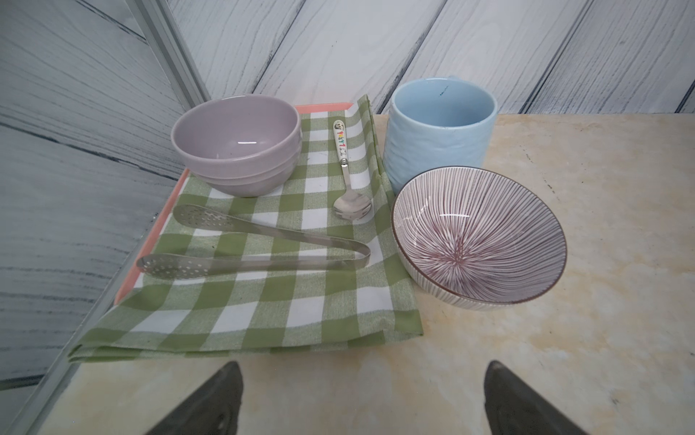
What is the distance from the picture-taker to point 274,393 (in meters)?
0.148

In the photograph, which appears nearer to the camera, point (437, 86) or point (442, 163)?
point (442, 163)

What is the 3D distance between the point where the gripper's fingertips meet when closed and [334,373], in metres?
0.071

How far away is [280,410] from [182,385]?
0.063 metres

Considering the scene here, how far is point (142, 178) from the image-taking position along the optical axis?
301mm

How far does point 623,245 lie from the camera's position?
22.0 cm

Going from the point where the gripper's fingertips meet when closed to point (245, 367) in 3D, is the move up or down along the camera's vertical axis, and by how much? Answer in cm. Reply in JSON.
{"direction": "down", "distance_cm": 3.3}

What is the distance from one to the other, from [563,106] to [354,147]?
0.327m

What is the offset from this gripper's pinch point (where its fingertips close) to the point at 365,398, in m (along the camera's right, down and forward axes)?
(0.006, 0.047, 0.053)

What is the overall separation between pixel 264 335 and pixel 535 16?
425 millimetres

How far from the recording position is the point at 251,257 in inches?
8.07

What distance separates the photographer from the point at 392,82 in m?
0.332

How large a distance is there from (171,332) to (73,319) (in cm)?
17.8

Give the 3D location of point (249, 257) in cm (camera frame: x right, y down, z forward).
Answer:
(-8.8, 2.4, 20.5)

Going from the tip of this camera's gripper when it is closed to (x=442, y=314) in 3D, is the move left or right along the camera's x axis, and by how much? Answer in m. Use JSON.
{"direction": "right", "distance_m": 0.065}

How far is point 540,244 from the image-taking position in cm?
16.9

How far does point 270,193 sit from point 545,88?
39.7 centimetres

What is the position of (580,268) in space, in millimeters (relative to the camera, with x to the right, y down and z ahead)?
(192, 32, 206)

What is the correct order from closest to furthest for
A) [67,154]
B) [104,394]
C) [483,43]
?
[104,394] → [67,154] → [483,43]

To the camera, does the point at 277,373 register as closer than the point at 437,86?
Yes

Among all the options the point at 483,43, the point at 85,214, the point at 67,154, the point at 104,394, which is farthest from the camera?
the point at 483,43

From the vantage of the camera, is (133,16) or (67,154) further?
(133,16)

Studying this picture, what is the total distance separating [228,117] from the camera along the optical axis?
0.277m

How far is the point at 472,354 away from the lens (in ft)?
0.538

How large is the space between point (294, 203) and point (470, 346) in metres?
0.189

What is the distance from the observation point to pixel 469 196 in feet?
0.660

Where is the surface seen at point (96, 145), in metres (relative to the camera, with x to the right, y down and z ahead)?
(-0.265, -0.079, 0.248)
